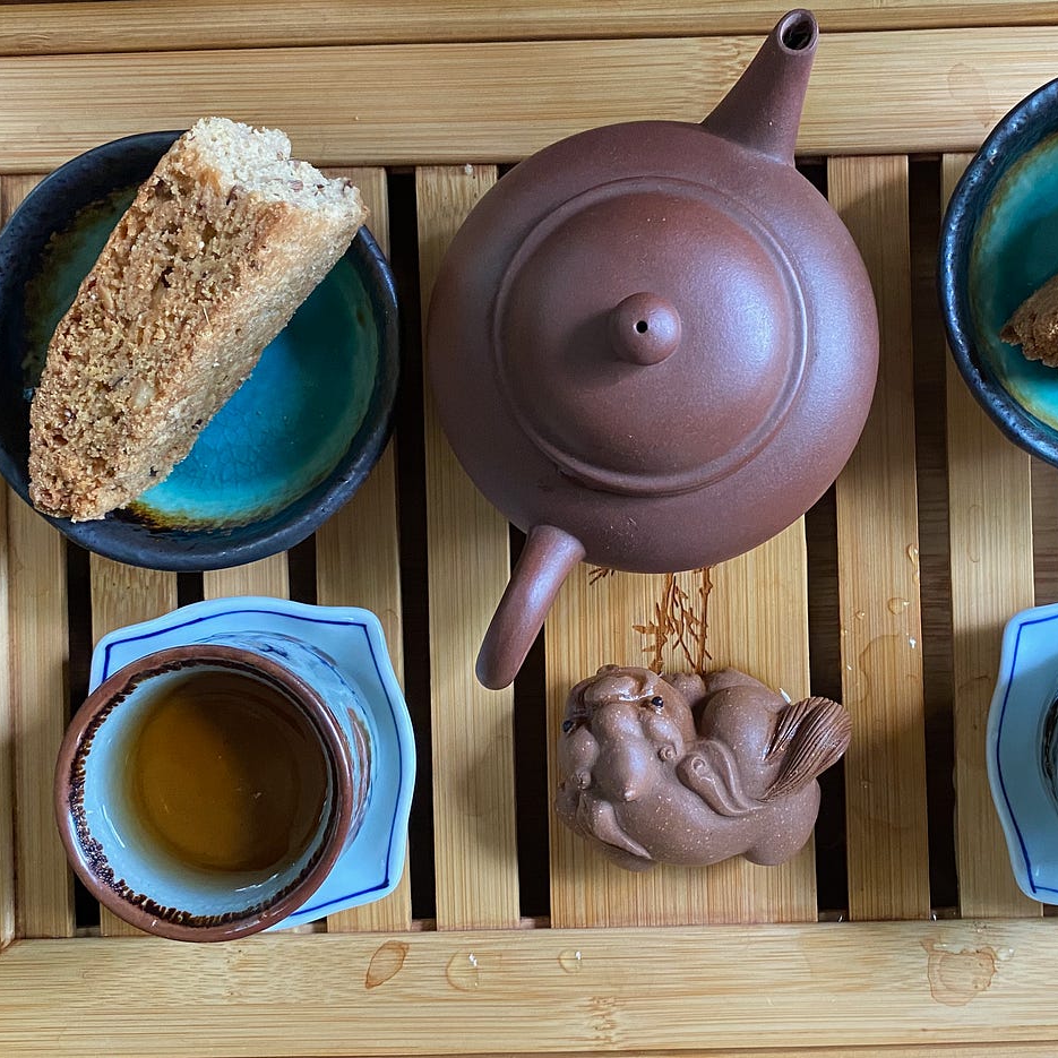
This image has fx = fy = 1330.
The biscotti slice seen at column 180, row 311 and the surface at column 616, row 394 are 10.6 cm apart.
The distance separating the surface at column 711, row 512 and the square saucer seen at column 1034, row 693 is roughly 10.6 cm.
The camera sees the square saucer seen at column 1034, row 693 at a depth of 33.0 cm.
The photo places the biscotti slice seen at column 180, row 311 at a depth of 29.3 cm.
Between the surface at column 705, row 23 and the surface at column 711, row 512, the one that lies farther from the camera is the surface at column 705, row 23.
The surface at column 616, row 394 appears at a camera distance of 25.7 cm.
